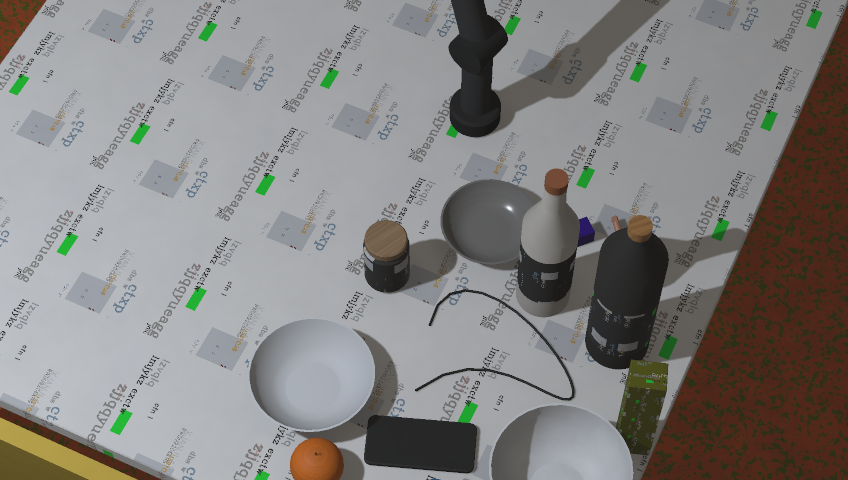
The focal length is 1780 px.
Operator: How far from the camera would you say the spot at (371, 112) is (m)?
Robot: around 2.65 metres
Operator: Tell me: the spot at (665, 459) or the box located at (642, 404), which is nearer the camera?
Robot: the box located at (642, 404)
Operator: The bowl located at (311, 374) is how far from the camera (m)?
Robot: around 2.43 metres
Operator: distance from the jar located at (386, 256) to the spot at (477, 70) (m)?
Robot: around 0.30 metres
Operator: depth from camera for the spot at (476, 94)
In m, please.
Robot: around 2.56 metres
